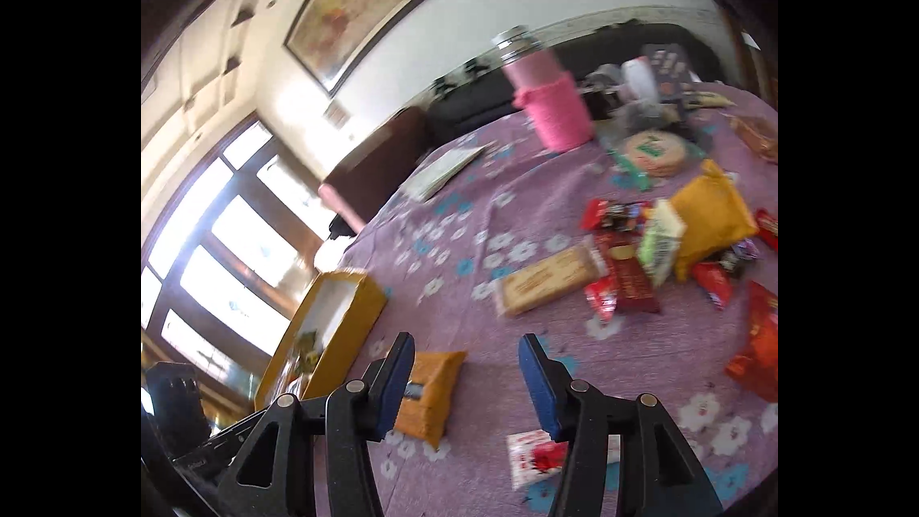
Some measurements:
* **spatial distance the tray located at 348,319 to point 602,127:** 16.8 inches.
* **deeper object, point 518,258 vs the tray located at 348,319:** The tray located at 348,319.
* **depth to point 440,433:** 5.9 inches.
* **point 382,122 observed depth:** 78.5 inches.
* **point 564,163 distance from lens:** 10.7 inches.
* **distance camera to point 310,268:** 116.3 inches.
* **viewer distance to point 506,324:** 7.4 inches.
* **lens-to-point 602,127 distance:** 11.0 inches.
